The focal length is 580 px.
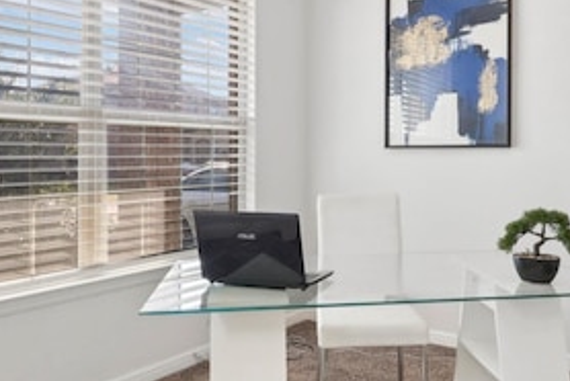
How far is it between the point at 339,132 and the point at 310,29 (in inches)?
28.1

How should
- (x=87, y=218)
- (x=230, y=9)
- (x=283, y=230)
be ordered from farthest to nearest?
1. (x=230, y=9)
2. (x=87, y=218)
3. (x=283, y=230)

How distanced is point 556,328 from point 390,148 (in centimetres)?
181

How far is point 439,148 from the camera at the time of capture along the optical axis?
323cm

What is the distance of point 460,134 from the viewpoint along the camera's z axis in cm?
313

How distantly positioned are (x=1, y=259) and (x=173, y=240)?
874 millimetres

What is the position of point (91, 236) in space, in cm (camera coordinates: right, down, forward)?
(-84, 20, 269)

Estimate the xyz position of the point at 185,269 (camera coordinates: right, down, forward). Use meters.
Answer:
(-0.34, 0.27, 2.11)

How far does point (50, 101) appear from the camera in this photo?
2.50 m

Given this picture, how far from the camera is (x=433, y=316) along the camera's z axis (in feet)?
11.0

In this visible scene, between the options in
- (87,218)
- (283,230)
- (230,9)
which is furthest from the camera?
(230,9)

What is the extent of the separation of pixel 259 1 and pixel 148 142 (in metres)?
1.14

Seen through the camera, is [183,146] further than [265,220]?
Yes

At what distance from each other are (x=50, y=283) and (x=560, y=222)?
2.01 m

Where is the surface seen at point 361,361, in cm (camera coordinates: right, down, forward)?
(42, 91, 310)

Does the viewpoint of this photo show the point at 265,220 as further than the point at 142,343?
No

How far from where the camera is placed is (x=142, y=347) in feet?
9.47

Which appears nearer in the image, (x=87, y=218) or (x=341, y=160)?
(x=87, y=218)

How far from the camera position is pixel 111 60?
2716 millimetres

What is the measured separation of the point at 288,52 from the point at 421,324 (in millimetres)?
2056

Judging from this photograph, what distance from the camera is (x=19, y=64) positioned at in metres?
2.39

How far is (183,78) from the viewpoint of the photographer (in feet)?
10.1

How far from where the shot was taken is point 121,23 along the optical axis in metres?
2.75
